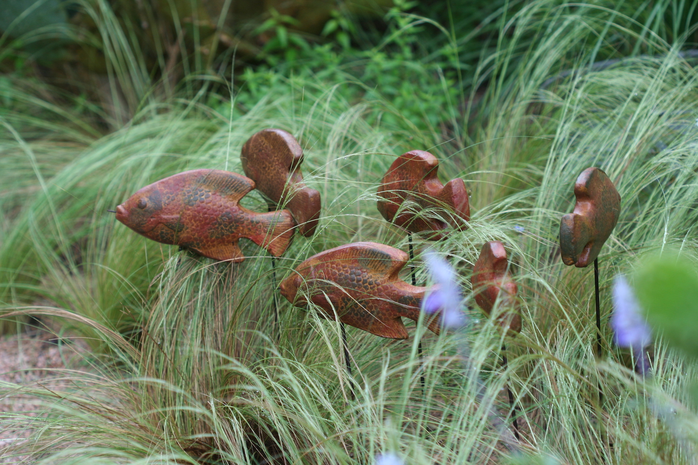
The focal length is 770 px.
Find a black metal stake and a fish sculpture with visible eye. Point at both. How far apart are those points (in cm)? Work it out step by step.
Black metal stake: pixel (414, 284), depth: about 113.0 cm
Fish sculpture with visible eye: pixel (205, 215), depth: about 112.7 cm
Gap in the image plane: about 32.1 cm
Depth gap = 113.0 - 112.7 = 0.3 cm
Total distance = sqrt(gap in the image plane^2 + depth gap^2) = sqrt(32.1^2 + 0.3^2) = 32.1 cm
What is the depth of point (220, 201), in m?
1.13
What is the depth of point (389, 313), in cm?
98.9
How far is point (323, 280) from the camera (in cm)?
100.1
